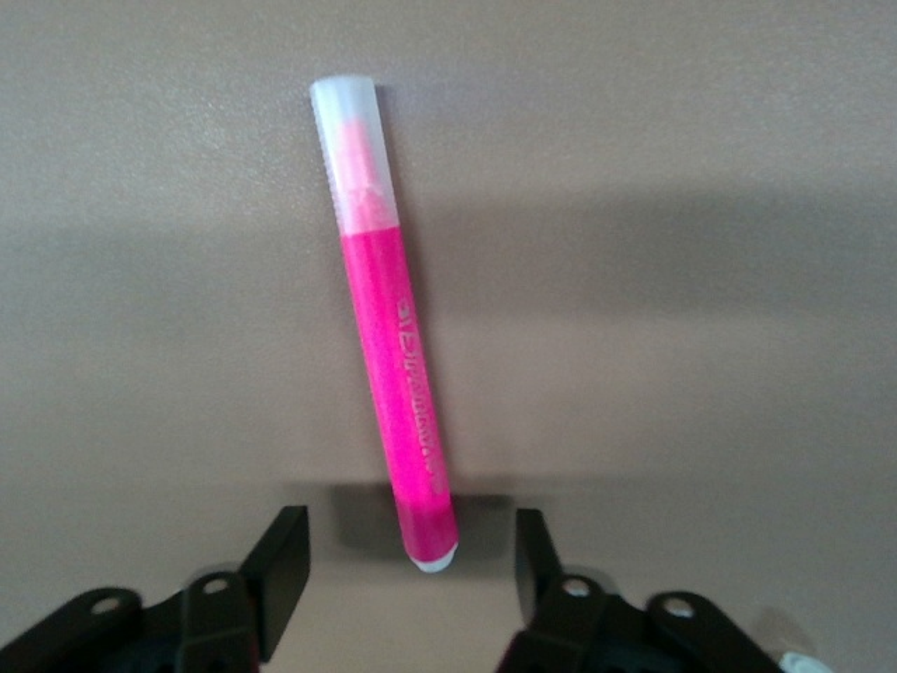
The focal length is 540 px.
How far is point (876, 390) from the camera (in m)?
0.142
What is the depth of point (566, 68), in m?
0.127
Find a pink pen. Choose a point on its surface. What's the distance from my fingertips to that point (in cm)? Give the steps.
Where the fingertips would meet: pixel (416, 536), depth ~ 16.4 cm
Pink pen: pixel (346, 115), depth ~ 12.6 cm
Forward = object depth - fingertip depth = 12.6 - 16.4 = -3.8 cm
Right of the fingertips ~ -1.4 cm
Down from the fingertips ~ -11.2 cm
Distance = sqrt(forward**2 + right**2 + down**2) = sqrt((-3.8)**2 + (-1.4)**2 + (-11.2)**2) = 11.9 cm
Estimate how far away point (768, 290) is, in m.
0.137
